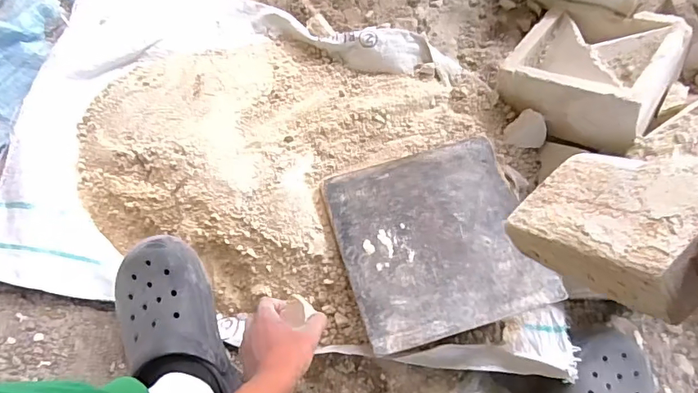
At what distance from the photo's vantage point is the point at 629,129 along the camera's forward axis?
0.626 metres

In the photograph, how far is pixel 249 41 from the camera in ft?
2.628

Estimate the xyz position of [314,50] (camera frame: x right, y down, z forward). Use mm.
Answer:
(-57, -241, 796)

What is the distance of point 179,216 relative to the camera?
0.652 metres

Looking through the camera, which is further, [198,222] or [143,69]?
[143,69]

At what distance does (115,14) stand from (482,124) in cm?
61.3

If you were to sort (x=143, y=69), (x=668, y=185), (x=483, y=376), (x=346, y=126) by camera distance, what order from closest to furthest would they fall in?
(x=668, y=185), (x=483, y=376), (x=346, y=126), (x=143, y=69)

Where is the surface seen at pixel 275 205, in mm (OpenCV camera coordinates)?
(-97, 11, 640)

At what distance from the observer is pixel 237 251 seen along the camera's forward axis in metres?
0.638

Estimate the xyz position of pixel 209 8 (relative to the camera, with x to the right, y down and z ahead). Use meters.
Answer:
(-0.234, -0.315, 0.810)

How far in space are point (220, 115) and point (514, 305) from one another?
48.0cm

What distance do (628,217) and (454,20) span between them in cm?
55.7

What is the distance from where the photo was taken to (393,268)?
612mm

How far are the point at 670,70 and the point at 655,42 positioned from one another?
4.3 centimetres

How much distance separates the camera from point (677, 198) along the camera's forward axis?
1.064ft

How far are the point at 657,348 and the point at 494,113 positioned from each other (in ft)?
1.296

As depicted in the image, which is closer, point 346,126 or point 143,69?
point 346,126

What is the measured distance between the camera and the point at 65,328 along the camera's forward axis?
0.639m

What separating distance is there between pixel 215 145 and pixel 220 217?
4.25 inches

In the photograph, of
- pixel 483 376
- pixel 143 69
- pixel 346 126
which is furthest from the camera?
pixel 143 69

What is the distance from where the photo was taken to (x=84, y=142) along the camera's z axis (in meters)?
0.726

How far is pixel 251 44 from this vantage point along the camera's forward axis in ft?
2.622

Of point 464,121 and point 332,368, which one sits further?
point 464,121
